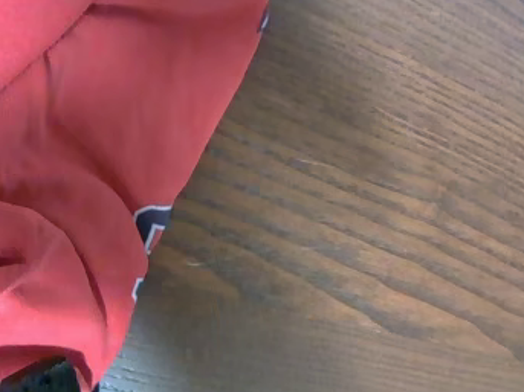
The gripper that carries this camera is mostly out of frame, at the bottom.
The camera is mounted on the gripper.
1. what move, relative to the hand itself, reaches the red cloth located at (31, 77)
Give it in cm.
9.0 left; 3.9 up; 9.0 forward
